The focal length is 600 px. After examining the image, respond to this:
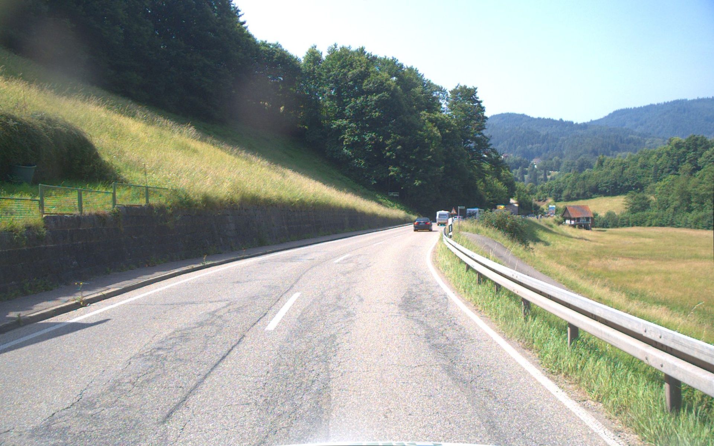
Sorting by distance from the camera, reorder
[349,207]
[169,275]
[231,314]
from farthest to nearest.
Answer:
1. [349,207]
2. [169,275]
3. [231,314]

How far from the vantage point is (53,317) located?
9533 millimetres

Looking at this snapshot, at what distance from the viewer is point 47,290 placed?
1204 centimetres

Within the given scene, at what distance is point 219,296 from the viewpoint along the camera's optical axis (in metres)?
11.8

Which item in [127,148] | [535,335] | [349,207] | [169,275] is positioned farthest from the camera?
[349,207]

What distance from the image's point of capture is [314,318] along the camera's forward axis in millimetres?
9065

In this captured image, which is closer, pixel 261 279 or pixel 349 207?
pixel 261 279

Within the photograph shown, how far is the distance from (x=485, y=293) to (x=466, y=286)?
1.91m

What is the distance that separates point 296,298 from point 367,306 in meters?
1.77

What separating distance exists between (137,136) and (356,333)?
26879 millimetres

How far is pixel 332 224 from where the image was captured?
47815 mm

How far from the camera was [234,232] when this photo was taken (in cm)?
2638

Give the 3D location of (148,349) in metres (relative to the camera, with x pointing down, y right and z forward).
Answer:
(1.47, -2.54, 7.11)

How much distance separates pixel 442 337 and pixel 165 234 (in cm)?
1428

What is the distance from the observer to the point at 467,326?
8.45 meters

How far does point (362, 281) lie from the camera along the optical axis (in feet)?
46.6

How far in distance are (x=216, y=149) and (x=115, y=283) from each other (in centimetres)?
3205

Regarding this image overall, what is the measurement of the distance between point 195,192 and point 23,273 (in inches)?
458

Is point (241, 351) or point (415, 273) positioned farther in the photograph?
point (415, 273)

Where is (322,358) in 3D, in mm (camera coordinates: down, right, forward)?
(1478, -449, 6690)

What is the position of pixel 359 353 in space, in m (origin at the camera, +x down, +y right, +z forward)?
(1.45, -0.04, 6.81)

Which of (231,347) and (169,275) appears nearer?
(231,347)

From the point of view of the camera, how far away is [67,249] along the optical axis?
13325 millimetres
